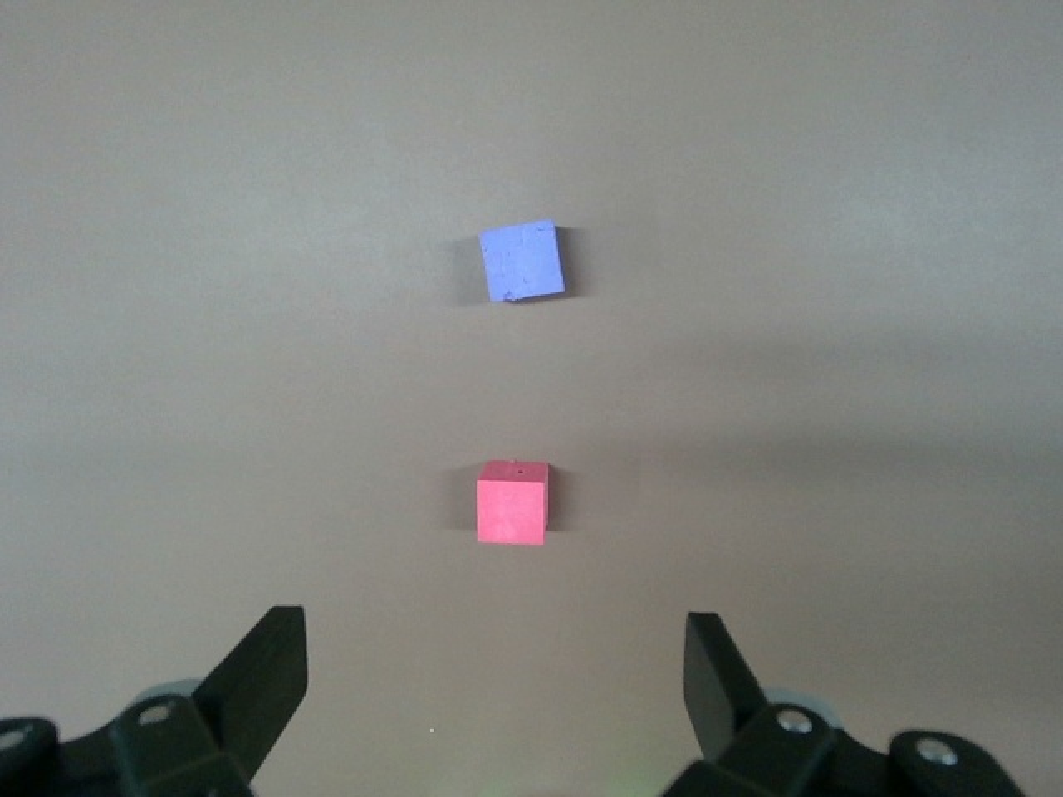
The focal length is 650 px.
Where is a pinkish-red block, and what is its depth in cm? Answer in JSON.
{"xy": [510, 488], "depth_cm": 57.1}
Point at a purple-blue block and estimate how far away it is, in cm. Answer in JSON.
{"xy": [522, 261], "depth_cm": 53.0}
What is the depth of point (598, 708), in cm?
66.5
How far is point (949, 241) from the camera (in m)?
0.56
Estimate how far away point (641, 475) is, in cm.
61.6
